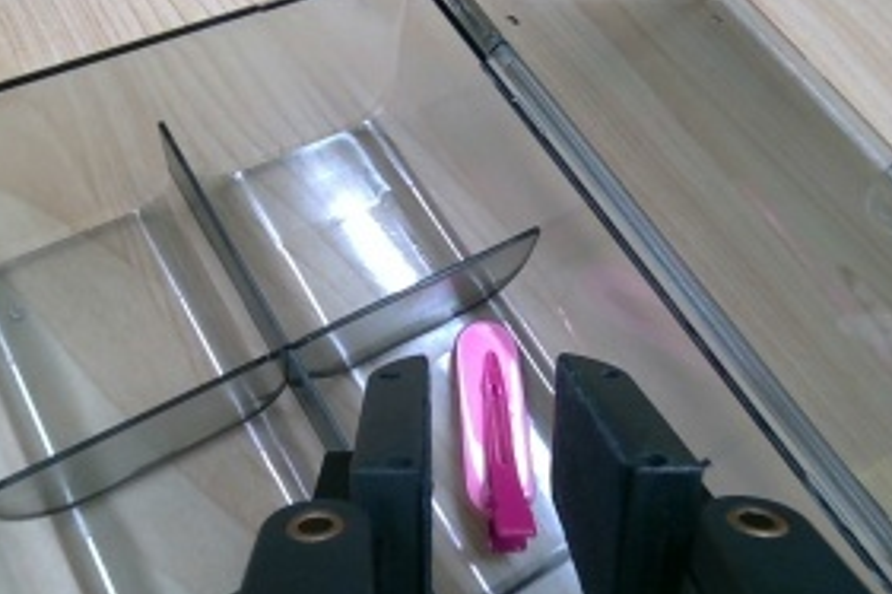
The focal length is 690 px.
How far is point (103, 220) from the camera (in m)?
0.164
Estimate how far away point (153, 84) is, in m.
0.138
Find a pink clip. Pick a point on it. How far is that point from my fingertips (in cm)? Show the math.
Where the fingertips would meet: pixel (488, 405), depth ≈ 11.2 cm
Pink clip: pixel (484, 351), depth ≈ 15.6 cm
Forward = object depth − fingertip depth = 15.6 − 11.2 = 4.4 cm
Right of the fingertips ≈ 0.2 cm
Down from the fingertips ≈ -1.0 cm
Distance = √(forward² + right² + down²) = √(4.4² + 0.2² + (-1.0)²) = 4.5 cm
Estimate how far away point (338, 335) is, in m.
0.136
